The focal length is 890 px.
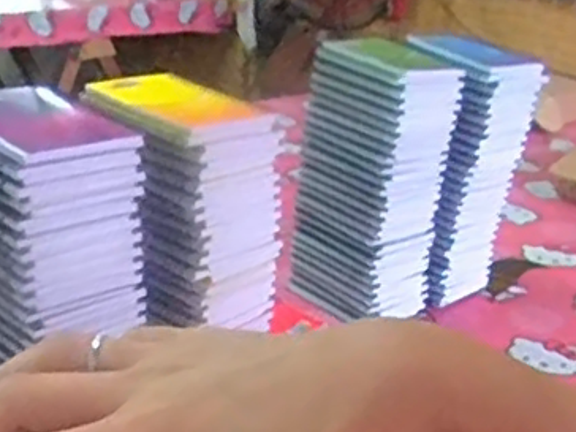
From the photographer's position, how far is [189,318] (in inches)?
27.28

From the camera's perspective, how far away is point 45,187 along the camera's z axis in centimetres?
56.3

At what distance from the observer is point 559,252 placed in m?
1.215

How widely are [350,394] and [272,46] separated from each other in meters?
2.599

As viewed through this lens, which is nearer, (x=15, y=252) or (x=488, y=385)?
(x=488, y=385)

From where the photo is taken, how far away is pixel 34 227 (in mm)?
570

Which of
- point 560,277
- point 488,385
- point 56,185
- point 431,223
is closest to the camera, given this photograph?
point 488,385

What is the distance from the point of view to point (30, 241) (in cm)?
57.3

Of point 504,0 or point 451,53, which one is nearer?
point 451,53

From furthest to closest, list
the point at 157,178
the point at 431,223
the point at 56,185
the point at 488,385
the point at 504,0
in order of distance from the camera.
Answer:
the point at 504,0
the point at 431,223
the point at 157,178
the point at 56,185
the point at 488,385

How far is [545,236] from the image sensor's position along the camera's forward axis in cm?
125.4

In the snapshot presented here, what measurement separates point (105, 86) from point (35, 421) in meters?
0.453

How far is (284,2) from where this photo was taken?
2.612m

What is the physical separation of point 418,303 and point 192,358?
2.439ft

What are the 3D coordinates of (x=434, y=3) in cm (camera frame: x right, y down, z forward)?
(38.0, -54.8, 230.4)

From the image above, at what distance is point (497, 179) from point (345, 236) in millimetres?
185

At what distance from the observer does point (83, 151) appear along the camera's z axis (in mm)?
573

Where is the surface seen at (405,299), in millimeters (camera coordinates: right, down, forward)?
(134, 95, 999)

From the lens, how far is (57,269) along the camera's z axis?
1.951 ft

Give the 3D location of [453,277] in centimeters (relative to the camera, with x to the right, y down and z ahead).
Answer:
(19.2, 7.2, 101.8)

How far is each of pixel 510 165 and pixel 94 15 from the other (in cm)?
194.4

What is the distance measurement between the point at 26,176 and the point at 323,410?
0.340 metres

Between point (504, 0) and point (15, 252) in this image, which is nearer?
point (15, 252)
